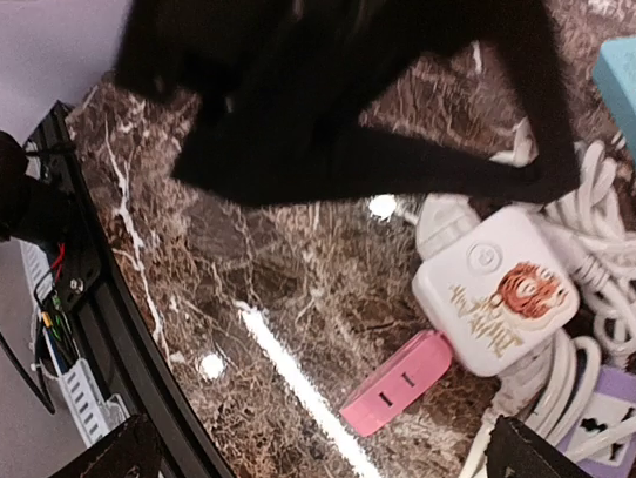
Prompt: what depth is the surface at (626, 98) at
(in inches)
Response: 7.5

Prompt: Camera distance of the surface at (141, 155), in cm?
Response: 35.7

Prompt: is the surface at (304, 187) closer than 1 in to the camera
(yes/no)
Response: No

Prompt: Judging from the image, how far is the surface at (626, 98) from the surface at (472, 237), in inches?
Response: 6.4

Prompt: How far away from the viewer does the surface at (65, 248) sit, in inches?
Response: 13.6

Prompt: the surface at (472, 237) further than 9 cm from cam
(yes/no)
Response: Yes

